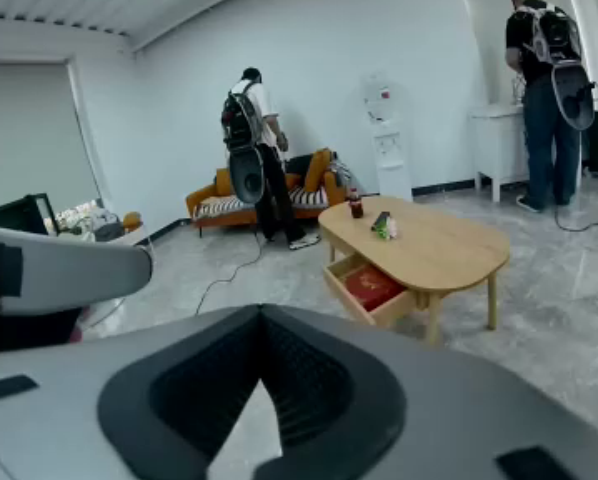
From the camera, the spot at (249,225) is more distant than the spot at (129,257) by 9.3 feet.
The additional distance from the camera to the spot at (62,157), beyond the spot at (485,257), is 4.0 feet.
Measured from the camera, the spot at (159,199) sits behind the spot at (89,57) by 4.4 feet.
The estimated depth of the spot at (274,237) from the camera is 8.2 feet.
